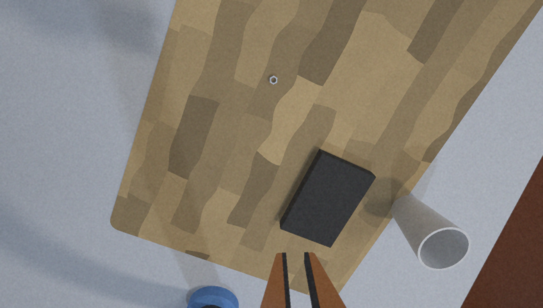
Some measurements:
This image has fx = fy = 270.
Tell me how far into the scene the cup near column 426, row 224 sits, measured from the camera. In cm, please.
33.3 cm
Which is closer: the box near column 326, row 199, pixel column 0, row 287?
The box near column 326, row 199
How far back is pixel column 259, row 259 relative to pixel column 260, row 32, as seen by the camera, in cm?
11.8 cm
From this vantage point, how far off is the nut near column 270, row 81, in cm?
34.1 cm
